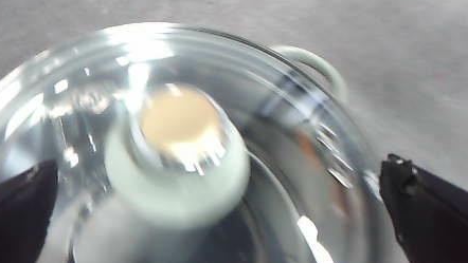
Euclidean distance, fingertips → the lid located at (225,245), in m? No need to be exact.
0.24 m.
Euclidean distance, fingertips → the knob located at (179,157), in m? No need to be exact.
0.09 m.
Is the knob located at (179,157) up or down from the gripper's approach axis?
Down.
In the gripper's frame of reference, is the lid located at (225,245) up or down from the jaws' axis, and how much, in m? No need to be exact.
Down 0.17 m.
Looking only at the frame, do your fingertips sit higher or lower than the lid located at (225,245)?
Higher.
